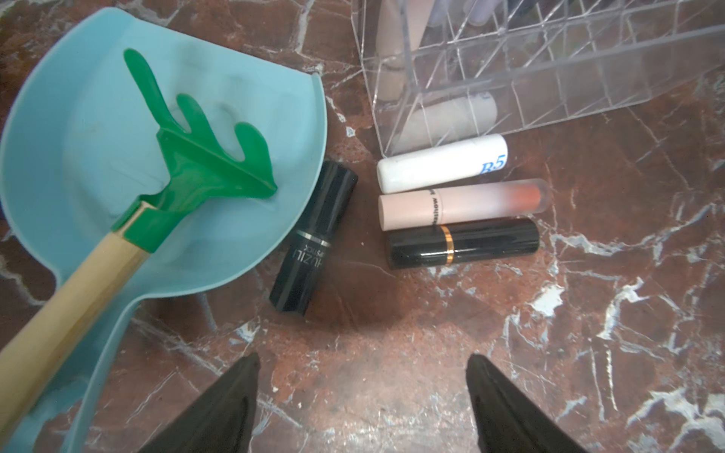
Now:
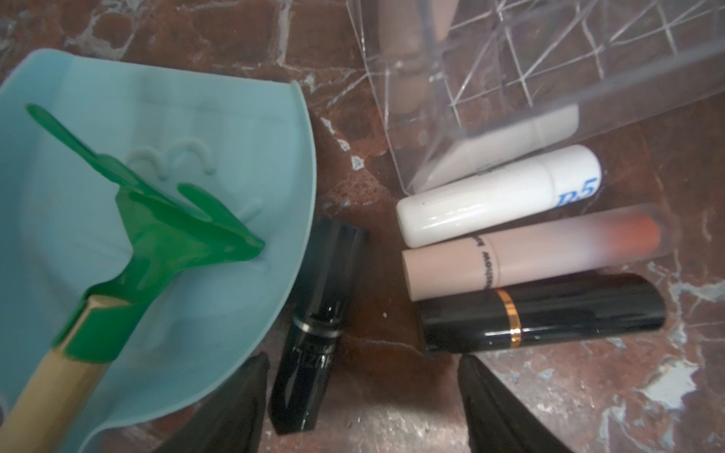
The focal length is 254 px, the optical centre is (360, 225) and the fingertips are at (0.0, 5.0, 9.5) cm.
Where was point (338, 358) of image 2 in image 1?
[325, 271]
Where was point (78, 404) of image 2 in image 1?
[125, 278]
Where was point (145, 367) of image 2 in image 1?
[166, 270]
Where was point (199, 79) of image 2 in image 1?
[236, 56]
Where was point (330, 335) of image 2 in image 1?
[323, 244]
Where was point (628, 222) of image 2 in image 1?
[522, 187]
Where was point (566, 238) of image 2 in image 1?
[485, 193]
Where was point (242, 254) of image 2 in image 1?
[259, 193]
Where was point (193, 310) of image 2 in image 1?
[210, 233]
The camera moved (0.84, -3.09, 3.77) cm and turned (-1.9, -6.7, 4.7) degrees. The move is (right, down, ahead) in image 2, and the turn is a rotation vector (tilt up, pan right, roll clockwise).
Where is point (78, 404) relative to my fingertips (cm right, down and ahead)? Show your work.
In image 1: (125, 278)
Lens distortion: small
With the camera's turn undone = (125, 278) rotated by (1.9, 6.7, -4.7) degrees = (180, 281)
Shift in y = 281 - 404 = -123 px
Pixels from centre = 281 - 225 = 56 px
Depth = (focal length × move down - pixels from centre × move ahead) / shift = (254 × (-3.09) - 56 × 3.77) / (-123) = (-784.86 - 211.12) / (-123) = -995.98 / (-123) = 8.1 cm
Right of the camera ≈ -9.0 cm
Down from the camera ≈ 5.4 cm
From the fingertips = (right, down, depth) - fingertips = (-9.0, 5.4, 8.1) - (0.0, 5.0, 9.5) = (-9.0, 0.4, -1.4) cm
Between the fingers? no
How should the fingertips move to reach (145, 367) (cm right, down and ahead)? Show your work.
In image 1: (166, 270)
Lens distortion: small
With the camera's turn undone = (166, 270) rotated by (1.9, 6.7, -4.7) degrees = (214, 272)
Shift in y = 272 - 367 = -95 px
Pixels from centre = 272 - 225 = 47 px
Depth = (focal length × move down - pixels from centre × move ahead) / shift = (254 × (-3.09) - 47 × 3.77) / (-95) = (-784.86 - 177.19) / (-95) = -962.05 / (-95) = 10.1 cm
Right of the camera ≈ -8.6 cm
Down from the camera ≈ 5.3 cm
From the fingertips = (right, down, depth) - fingertips = (-8.6, 5.3, 10.1) - (0.0, 5.0, 9.5) = (-8.6, 0.3, 0.6) cm
Between the fingers? no
